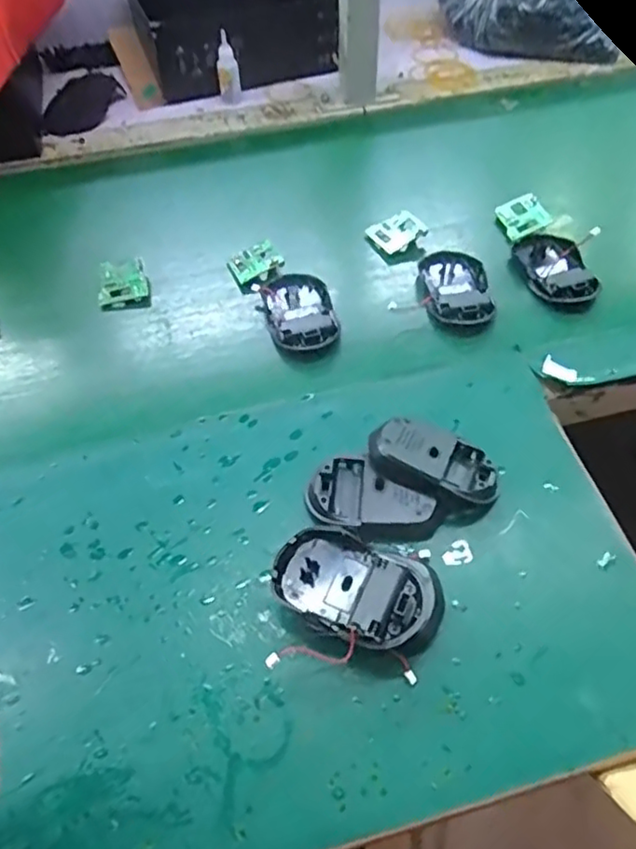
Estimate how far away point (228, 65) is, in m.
0.756
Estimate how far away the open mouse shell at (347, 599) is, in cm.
40.5
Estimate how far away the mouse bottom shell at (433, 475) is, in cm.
46.0
